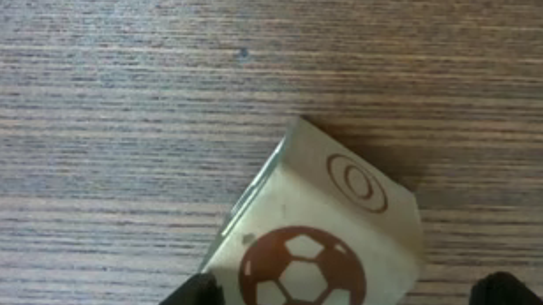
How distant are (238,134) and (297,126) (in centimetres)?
1.6

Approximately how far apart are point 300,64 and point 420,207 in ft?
0.13

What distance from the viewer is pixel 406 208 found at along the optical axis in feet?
0.36

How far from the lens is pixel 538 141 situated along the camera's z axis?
11.5cm

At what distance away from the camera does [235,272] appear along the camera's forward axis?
0.10 meters

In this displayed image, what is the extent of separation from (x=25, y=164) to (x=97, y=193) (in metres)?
0.02

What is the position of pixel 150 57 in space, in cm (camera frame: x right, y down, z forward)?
(-2.5, -2.0, 12.4)

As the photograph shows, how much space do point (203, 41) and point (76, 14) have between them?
27 millimetres

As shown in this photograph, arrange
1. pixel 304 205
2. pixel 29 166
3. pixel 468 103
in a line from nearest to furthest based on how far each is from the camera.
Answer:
pixel 304 205 < pixel 468 103 < pixel 29 166

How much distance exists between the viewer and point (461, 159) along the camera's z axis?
12.0cm

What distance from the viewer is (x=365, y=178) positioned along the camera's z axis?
0.367 ft

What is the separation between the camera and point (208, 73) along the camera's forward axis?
123 mm

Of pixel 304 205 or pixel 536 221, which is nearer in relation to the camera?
pixel 304 205

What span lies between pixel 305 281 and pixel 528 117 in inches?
2.28

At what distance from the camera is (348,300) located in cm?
9.8

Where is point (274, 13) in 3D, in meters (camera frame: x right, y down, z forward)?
(0.001, -0.028, 0.116)

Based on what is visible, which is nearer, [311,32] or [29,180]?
[311,32]

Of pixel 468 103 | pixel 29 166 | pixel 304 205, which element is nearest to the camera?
pixel 304 205

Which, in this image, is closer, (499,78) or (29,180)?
(499,78)

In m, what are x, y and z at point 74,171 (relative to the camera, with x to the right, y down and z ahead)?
(-0.043, 0.004, 0.136)

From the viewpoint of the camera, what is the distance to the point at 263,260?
98 millimetres

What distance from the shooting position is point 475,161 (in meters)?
0.12

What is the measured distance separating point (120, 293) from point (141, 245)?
0.046 feet
